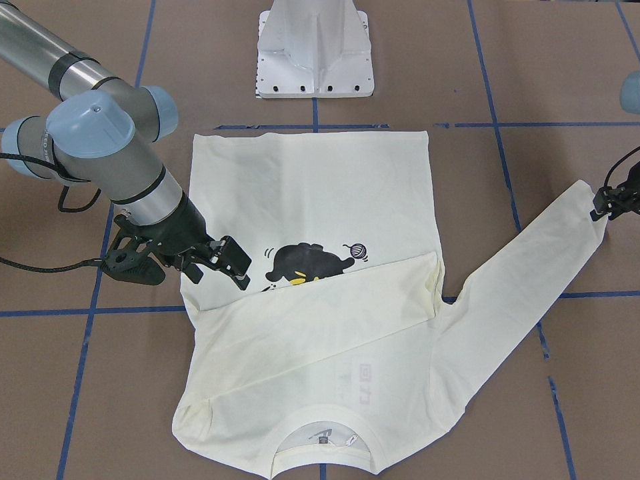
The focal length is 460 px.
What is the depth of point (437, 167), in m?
0.970
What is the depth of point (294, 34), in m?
0.978
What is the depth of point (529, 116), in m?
1.044
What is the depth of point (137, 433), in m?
0.732
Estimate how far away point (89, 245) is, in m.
0.858
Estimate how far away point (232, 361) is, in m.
0.780
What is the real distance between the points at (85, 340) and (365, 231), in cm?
52.8
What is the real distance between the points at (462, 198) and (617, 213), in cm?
30.0
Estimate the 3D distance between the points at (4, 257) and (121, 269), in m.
0.469
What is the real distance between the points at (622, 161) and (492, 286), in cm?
44.3
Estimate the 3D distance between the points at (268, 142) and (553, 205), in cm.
60.2
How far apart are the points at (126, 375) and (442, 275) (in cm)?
57.7
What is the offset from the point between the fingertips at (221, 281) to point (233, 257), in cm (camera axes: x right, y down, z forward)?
4.1, -4.0, -9.1
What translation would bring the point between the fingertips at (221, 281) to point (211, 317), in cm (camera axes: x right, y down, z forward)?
-4.2, 7.0, 8.8
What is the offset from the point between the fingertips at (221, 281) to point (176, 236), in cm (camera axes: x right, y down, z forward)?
-2.2, -6.8, -12.9
